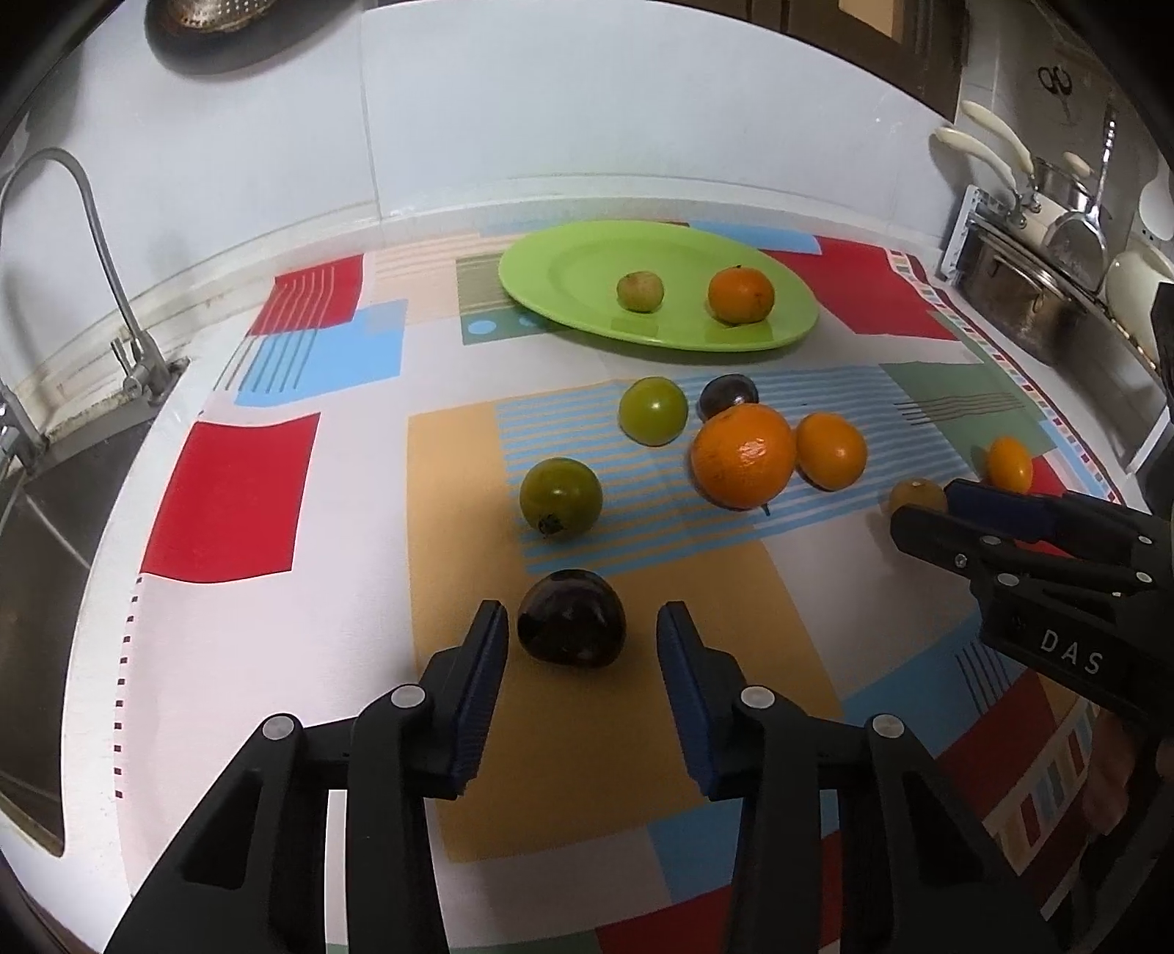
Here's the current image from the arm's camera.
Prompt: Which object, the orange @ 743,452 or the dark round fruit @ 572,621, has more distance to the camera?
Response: The orange lies farther out.

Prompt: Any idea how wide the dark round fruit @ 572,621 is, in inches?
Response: Around 1.1 in across.

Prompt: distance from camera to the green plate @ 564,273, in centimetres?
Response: I'd estimate 28.5 cm.

